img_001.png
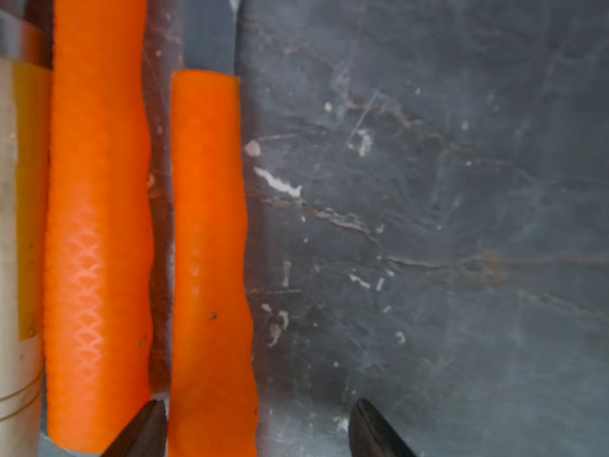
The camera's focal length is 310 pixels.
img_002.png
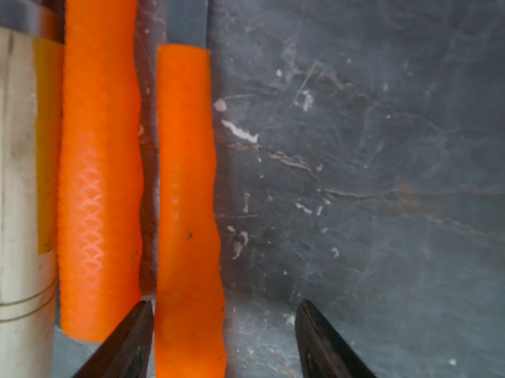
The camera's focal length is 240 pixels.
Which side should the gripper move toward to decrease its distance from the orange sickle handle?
left
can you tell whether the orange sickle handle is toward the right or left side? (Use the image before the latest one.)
left
